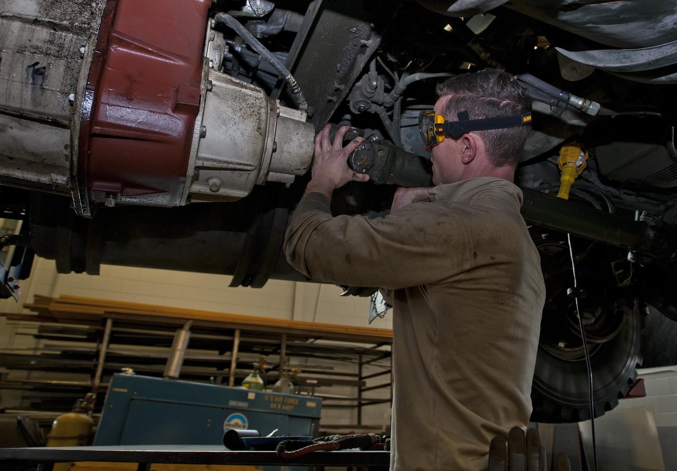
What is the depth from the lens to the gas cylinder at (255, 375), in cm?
407.0
